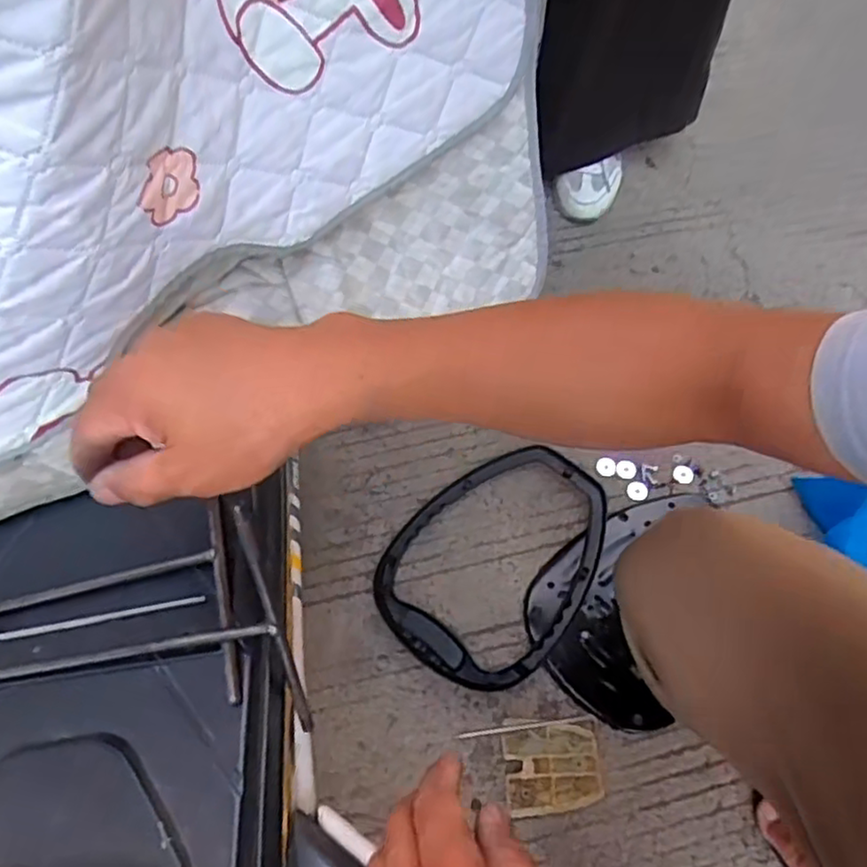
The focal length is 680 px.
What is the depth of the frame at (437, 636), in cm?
82.8
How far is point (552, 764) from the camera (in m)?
0.740
